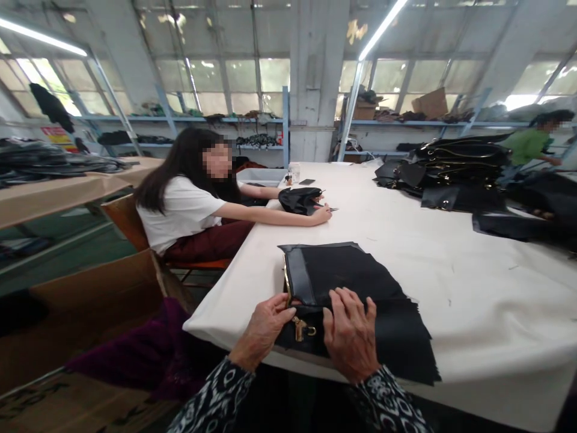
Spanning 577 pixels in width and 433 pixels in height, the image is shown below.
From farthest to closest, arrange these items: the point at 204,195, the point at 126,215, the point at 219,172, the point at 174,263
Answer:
the point at 174,263 > the point at 126,215 > the point at 219,172 > the point at 204,195

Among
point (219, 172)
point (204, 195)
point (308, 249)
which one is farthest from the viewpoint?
point (219, 172)

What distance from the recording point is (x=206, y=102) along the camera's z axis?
136.29 inches

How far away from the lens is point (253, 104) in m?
3.412

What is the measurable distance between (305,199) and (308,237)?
275 millimetres

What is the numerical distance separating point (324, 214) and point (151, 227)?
2.553 feet

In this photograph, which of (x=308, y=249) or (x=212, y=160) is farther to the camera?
(x=212, y=160)

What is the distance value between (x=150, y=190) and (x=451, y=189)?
1348mm

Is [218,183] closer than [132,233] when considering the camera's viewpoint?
Yes

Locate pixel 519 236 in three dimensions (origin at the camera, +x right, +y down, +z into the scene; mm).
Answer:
(830, 95, 633)

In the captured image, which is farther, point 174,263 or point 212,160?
point 174,263

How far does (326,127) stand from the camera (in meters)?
3.203

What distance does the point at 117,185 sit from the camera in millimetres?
1757

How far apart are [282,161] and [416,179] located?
2.840 meters

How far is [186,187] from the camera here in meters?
0.693

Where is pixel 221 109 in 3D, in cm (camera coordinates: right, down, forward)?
(-119.5, -252.2, 344.8)

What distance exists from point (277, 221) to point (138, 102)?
4338mm

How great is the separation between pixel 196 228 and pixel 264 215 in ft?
1.170

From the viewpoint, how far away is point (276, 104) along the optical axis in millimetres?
3393

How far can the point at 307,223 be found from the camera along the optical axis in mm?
687

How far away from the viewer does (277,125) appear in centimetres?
347.7

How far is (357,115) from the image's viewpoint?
2.897m

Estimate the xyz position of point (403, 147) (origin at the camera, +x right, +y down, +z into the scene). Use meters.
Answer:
(2.440, -1.941, 3.900)
